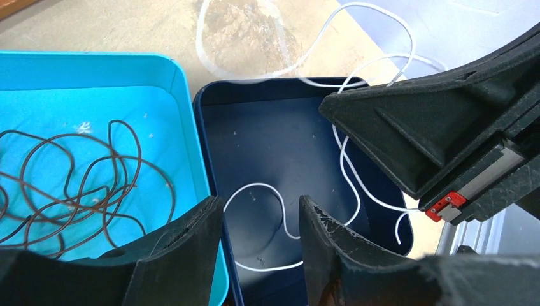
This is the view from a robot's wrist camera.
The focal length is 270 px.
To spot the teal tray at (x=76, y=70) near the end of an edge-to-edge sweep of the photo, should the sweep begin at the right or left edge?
right
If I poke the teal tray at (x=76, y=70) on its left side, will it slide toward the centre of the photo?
yes
